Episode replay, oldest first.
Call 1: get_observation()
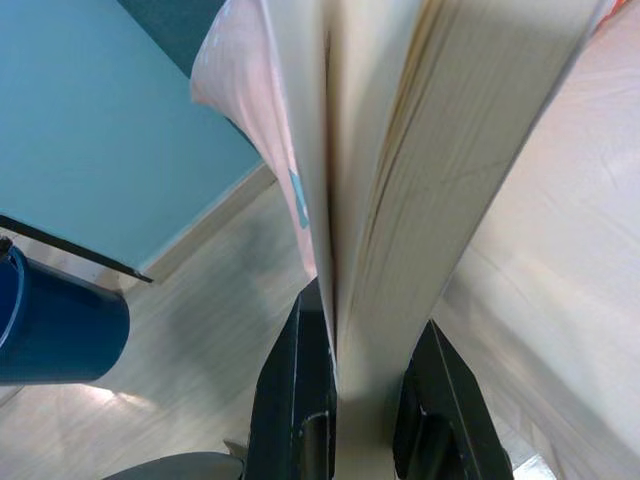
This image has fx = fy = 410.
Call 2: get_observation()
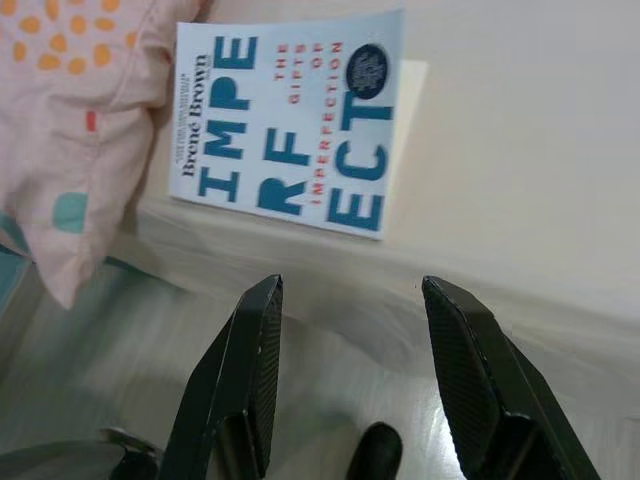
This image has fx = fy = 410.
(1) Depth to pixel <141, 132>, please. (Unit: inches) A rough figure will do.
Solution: ~14 inches
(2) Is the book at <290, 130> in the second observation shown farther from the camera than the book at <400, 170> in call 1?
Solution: yes
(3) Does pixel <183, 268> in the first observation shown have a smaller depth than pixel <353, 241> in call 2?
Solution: no
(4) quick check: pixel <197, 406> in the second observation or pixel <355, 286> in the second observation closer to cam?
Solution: pixel <197, 406> in the second observation
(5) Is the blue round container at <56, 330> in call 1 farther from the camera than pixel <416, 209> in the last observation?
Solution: yes
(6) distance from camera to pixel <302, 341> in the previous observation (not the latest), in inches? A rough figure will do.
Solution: ~3 inches
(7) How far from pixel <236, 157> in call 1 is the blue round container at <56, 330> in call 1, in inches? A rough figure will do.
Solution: ~20 inches
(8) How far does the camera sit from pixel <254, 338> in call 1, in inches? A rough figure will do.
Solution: ~34 inches
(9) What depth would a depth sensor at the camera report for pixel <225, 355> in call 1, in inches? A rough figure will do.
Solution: ~35 inches
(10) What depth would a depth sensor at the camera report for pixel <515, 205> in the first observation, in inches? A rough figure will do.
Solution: ~12 inches
